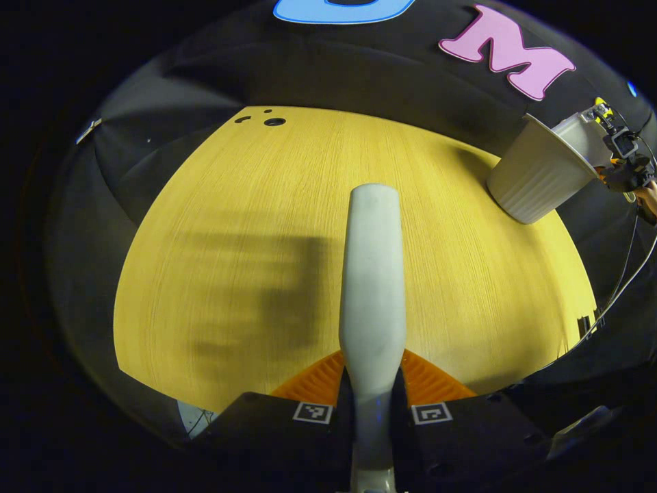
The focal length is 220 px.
| depth separation the broom handle at (372, 273) to point (365, 85) | 11.7in |
| the desktop at (220, 239) depth estimate | 11.1in |
| point (420, 297) depth from viewpoint | 10.3in |
| viewer distance to point (384, 272) | 4.4in |
| camera depth of point (357, 376) | 3.6in |
| depth at point (508, 265) | 11.9in |
| nearer to lens (point (272, 365) / point (290, 192)) | point (272, 365) |
